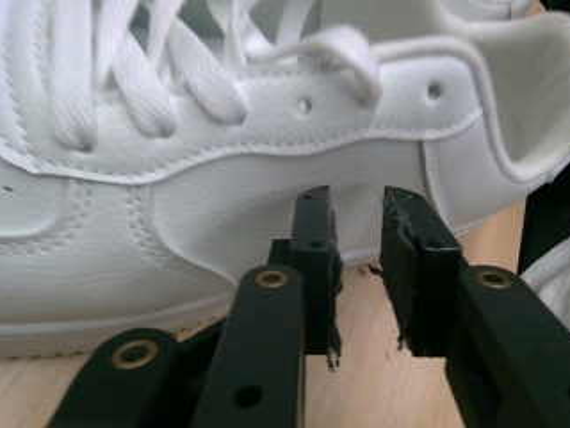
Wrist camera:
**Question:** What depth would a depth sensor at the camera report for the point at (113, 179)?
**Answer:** 76 mm.

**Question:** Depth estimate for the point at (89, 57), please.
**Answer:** 74 mm.

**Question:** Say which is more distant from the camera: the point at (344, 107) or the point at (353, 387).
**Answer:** The point at (353, 387).

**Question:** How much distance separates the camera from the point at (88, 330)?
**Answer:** 100 mm.

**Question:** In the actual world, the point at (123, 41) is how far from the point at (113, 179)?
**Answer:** 26 mm.

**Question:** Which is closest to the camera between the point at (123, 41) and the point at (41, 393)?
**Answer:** The point at (123, 41).

